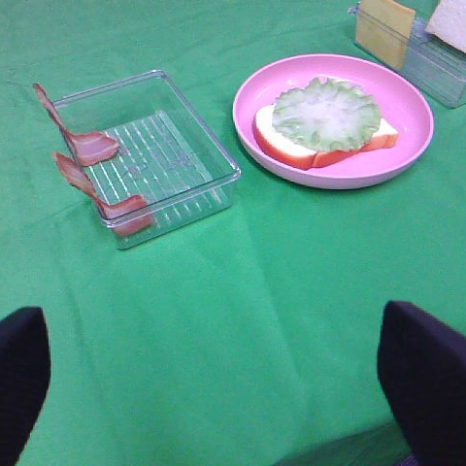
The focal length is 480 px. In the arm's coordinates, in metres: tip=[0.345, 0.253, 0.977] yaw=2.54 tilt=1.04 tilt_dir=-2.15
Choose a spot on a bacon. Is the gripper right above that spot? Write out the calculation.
Bacon: pixel (69, 167)
Where the gripper would land: below the image
Gap right in the image ~ -0.120 m
Gap up in the image ~ 0.226 m
Image right, in the arm's axes = (cos(yaw), sin(yaw)) = (cos(2.54), sin(2.54)) = (-0.824, 0.566)
Image up, in the arm's axes = (-sin(yaw), cos(yaw)) = (-0.566, -0.824)
Move = gap right * image right + gap up * image up = -0.120 * (-0.824, 0.566) + 0.226 * (-0.566, -0.824) = (-0.029, -0.254) m
Target = tip + move = (0.345, 0.253) + (-0.029, -0.254) = (0.316, -0.001) m
Distance to move = sqrt((-0.029)**2 + (-0.254)**2) = 0.256 m
Lined up (within 0.02 m)? 0.256 >= 0.02, so no
